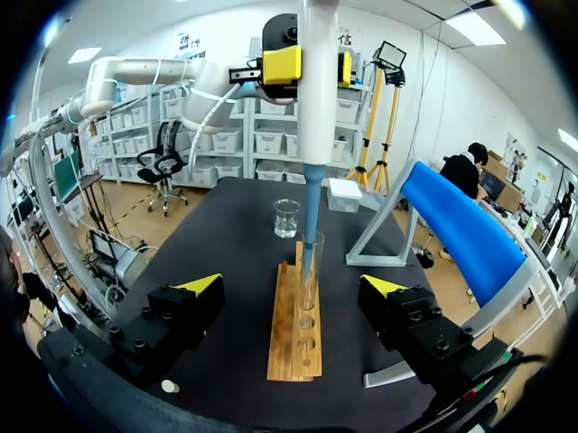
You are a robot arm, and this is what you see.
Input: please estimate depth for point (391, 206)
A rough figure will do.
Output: 0.34 meters from the camera.
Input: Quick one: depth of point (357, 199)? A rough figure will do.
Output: It's 0.60 meters away.
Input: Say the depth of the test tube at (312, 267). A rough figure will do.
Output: Its depth is about 0.19 meters.
